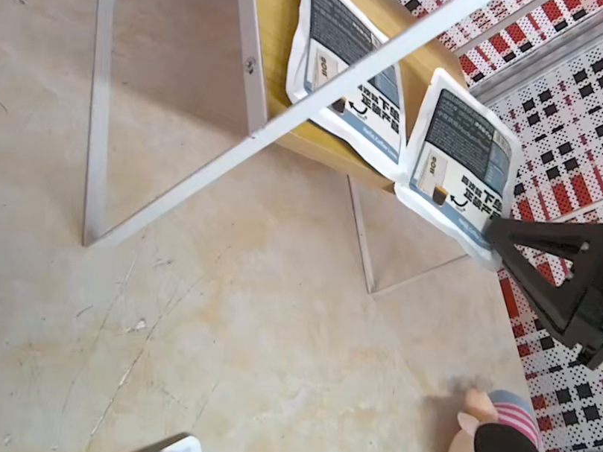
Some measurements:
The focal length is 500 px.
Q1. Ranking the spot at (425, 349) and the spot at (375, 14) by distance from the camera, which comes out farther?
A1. The spot at (425, 349)

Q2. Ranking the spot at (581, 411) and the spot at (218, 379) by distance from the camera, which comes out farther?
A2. The spot at (581, 411)

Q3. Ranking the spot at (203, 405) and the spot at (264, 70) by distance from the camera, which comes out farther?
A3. The spot at (203, 405)

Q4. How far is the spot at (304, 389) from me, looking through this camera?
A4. 16.8 inches

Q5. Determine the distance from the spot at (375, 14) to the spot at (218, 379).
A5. 11.0 inches

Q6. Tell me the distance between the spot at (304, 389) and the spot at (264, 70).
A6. 10.3 inches

